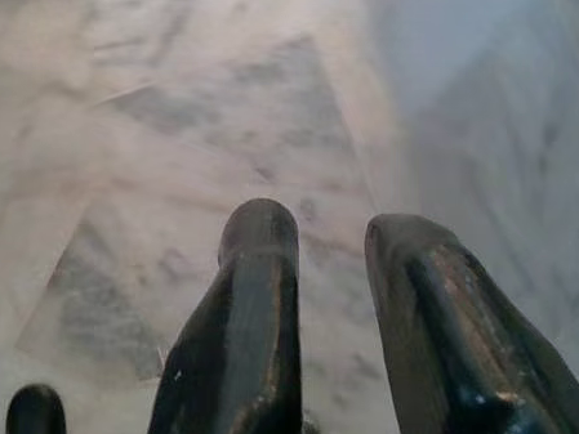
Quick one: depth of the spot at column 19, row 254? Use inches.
About 25.1 in

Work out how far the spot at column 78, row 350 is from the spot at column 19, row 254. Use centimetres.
About 14.1 cm

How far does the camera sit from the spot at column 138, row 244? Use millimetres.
About 636 mm

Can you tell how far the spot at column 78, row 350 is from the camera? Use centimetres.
About 63.1 cm

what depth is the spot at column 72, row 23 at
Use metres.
About 0.698 m

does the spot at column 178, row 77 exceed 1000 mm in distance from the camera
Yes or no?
No

